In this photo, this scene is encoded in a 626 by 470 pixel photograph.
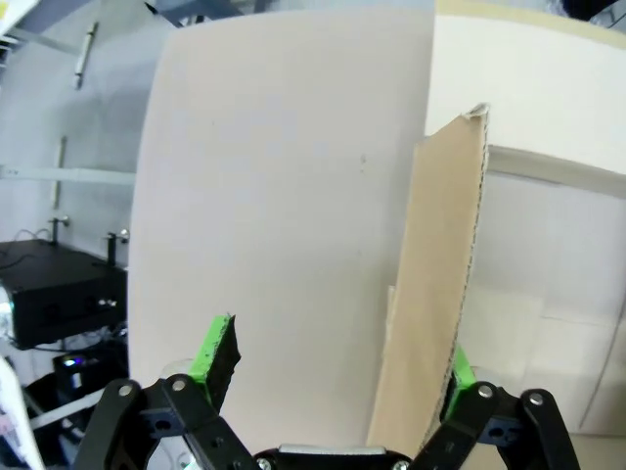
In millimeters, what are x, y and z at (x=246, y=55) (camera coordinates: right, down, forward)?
(-79, -221, 381)

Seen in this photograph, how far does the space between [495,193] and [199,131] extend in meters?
0.342

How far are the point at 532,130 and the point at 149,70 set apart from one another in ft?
5.830

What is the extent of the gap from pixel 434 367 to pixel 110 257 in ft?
5.913

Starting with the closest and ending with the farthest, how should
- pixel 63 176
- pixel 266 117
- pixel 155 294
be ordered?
1. pixel 266 117
2. pixel 155 294
3. pixel 63 176

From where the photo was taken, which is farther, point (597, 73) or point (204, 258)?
point (204, 258)

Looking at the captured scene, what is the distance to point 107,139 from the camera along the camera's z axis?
1.616 meters

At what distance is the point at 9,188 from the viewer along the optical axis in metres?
2.201

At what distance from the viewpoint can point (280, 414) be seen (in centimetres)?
39.2

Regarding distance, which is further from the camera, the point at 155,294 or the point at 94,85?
the point at 94,85

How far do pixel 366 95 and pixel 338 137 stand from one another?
0.051 m

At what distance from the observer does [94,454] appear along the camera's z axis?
2.55 inches

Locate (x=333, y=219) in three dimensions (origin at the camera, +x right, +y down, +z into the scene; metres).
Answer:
(0.020, -0.020, 0.353)

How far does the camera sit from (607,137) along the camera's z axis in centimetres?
16.7

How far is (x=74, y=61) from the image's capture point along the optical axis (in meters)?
1.764

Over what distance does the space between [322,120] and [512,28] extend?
0.208 metres

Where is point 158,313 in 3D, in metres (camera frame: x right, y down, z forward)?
(-0.215, 0.102, 0.457)

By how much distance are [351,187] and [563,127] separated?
0.206 metres

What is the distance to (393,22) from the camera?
0.314m

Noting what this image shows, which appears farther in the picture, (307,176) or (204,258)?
(204,258)

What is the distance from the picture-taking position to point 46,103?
1.906m

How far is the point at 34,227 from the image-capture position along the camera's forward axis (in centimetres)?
199.3

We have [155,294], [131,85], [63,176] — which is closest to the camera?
[155,294]
